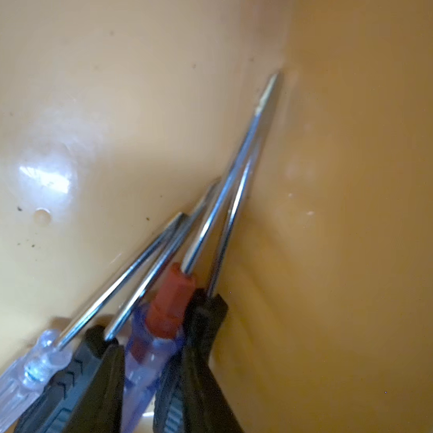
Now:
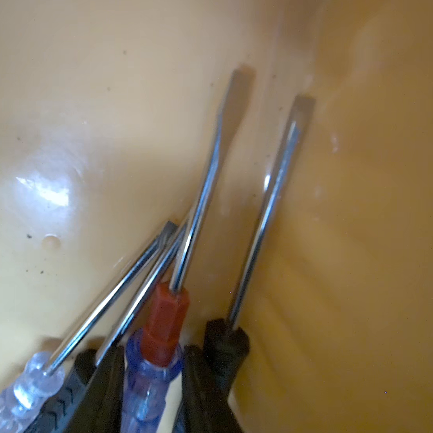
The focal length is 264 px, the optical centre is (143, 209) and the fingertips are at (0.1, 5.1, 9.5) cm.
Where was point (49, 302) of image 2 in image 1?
[41, 277]
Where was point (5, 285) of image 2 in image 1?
out of view
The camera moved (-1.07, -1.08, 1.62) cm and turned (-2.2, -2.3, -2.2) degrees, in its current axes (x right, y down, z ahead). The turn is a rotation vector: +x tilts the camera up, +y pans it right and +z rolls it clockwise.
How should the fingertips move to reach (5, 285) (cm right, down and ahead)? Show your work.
In image 1: out of view, so can't triangulate
Depth by eye ≈ 9.9 cm
Right of the camera ≈ -5.2 cm
Down from the camera ≈ 2.7 cm
Offset = (right, down, depth) - fingertips = (-5.2, 2.7, 9.9) - (0.1, 5.1, 9.5) = (-5.3, -2.4, 0.4) cm
Would closing now pinch that exact spot? no
